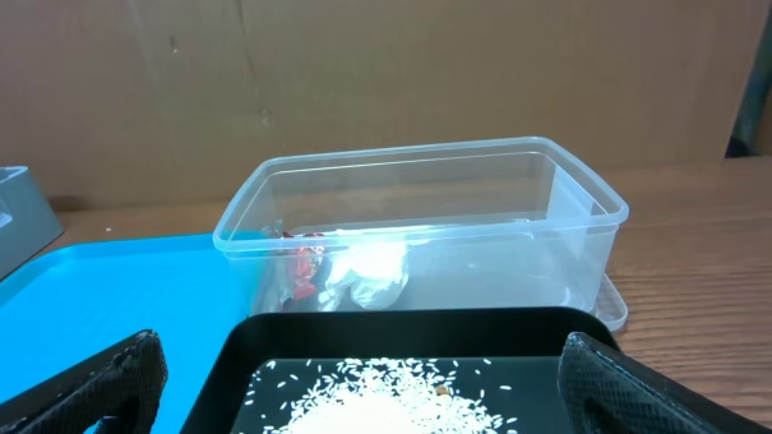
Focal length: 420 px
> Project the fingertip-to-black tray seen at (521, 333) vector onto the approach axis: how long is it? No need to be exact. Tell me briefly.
About 0.17 meters.
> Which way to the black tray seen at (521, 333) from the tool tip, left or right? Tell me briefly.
Right.
